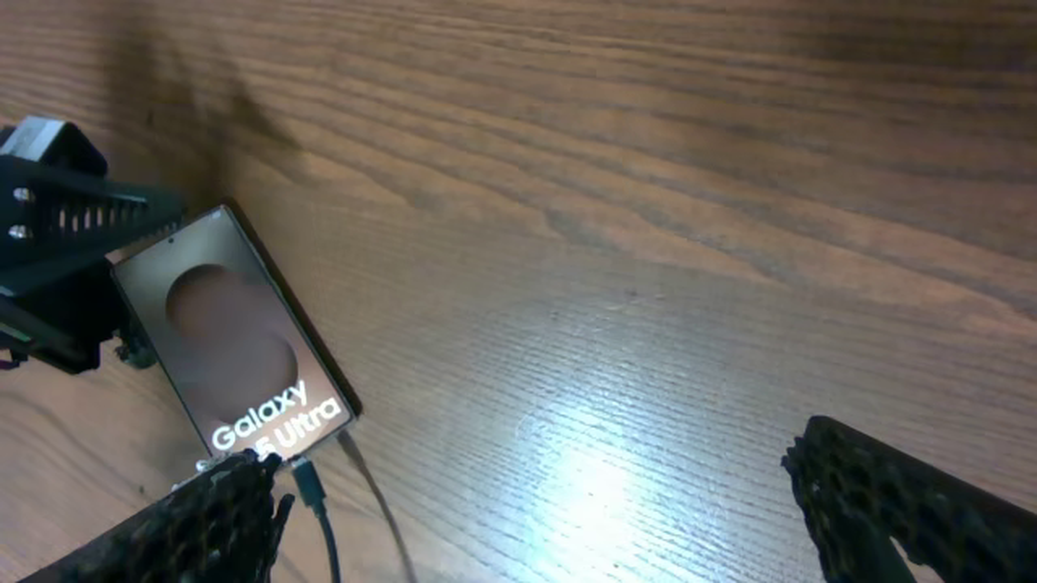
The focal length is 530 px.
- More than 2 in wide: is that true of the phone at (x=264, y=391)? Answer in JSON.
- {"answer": true}
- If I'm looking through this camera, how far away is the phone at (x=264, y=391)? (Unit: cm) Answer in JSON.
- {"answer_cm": 31.1}
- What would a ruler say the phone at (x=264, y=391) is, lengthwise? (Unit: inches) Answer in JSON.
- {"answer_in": 6.3}
